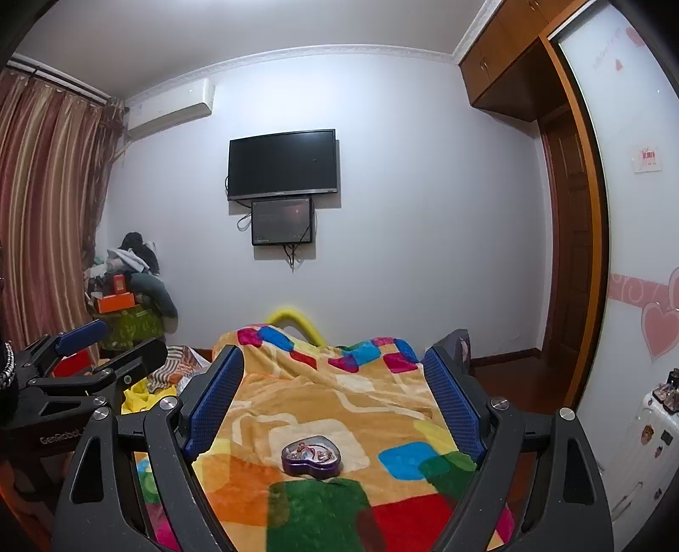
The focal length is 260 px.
How far back from the lens is the box seen at column 312, row 457 (meters)? Roughly is fine.
Answer:
From where the picture was taken, the box seen at column 312, row 457 is about 0.4 metres away.
What's the depth of point column 283, row 242 in this frame (meters)? Roughly is fine.
Answer:
The camera is separated from point column 283, row 242 by 1.6 metres.
What's the depth to point column 425, row 322 (meters)? Roughly is fine.
Answer:
Point column 425, row 322 has a depth from the camera of 1.7 metres.
Work out how far the box seen at column 312, row 457 is from point column 184, row 264. I need it in meters. Roughly is fine.
Answer:
The actual distance between the box seen at column 312, row 457 and point column 184, row 264 is close to 1.7 metres.
Give the depth of point column 479, row 176 relative to the camera. I need it in meters. Roughly is fine.
Answer:
Point column 479, row 176 sits 1.5 metres from the camera.
i need the depth for point column 266, row 174
I need it in meters. Roughly is fine.
Answer:
From where the picture was taken, point column 266, row 174 is about 1.5 metres away.
Could you estimate how far point column 159, row 252 is from the camera (meters)? Roughly is fine.
Answer:
The z-distance from the camera to point column 159, row 252 is 1.7 metres.
What's the camera's distance to point column 184, row 264 (meters)? Roughly is fine.
Answer:
From the viewpoint of this photo, point column 184, row 264 is 1.7 metres away.
